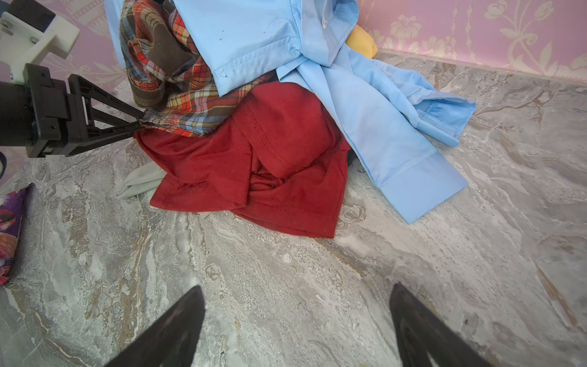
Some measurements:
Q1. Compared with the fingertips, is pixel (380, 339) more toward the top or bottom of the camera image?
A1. Pixel (380, 339) is closer to the bottom edge than the fingertips.

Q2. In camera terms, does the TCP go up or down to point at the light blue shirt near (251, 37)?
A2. In the picture, up.

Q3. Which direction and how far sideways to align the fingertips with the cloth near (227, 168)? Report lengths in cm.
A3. That's 8.9 centimetres left.

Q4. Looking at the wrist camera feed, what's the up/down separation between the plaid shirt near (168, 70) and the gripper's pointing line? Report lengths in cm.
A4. 8.5 centimetres up relative to the gripper axis.

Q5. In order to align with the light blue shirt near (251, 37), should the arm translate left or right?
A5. Pretty sure it's left.

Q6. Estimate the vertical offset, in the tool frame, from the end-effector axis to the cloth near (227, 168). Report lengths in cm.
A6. You'd move 2.9 centimetres down.

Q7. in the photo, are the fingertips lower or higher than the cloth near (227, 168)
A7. In the photo, the fingertips appear lower than the cloth near (227, 168).

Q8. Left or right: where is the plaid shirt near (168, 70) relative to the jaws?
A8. Going by the photo, left.

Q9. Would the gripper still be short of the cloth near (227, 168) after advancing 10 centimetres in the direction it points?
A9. yep

